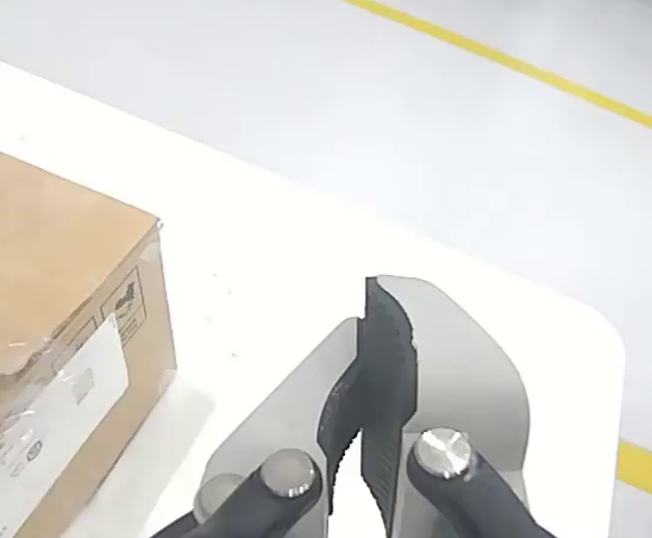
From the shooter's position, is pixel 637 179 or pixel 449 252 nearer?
pixel 449 252

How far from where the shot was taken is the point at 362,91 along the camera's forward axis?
1.852 meters

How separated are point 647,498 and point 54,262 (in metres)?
1.197

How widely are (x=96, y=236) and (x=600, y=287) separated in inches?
55.37

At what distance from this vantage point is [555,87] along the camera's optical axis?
81.82 inches

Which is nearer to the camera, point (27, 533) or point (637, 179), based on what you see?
point (27, 533)

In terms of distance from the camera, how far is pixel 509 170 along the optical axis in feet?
5.605

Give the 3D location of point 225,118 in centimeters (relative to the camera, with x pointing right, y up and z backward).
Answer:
(-29.6, 40.5, -165.9)

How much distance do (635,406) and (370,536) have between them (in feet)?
3.523

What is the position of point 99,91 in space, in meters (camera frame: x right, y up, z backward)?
(-0.634, 0.476, -1.655)

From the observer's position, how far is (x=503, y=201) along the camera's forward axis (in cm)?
161.2

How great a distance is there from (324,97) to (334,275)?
1.372 metres

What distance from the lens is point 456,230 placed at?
1.506m

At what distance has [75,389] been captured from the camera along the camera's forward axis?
305 millimetres

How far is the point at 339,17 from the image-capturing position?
7.011 ft

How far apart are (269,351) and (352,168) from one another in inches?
46.77

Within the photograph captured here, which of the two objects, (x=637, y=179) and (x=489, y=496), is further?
(x=637, y=179)

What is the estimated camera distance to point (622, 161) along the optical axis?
1.847 meters

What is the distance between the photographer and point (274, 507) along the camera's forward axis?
0.079 metres

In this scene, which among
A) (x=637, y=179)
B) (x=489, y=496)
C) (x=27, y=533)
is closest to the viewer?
(x=489, y=496)

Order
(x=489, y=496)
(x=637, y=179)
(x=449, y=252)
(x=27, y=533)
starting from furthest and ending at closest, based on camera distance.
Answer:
(x=637, y=179), (x=449, y=252), (x=27, y=533), (x=489, y=496)

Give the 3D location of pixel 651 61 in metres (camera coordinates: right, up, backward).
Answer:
(1.352, 0.876, -2.378)

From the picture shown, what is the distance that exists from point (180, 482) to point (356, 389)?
1.058ft
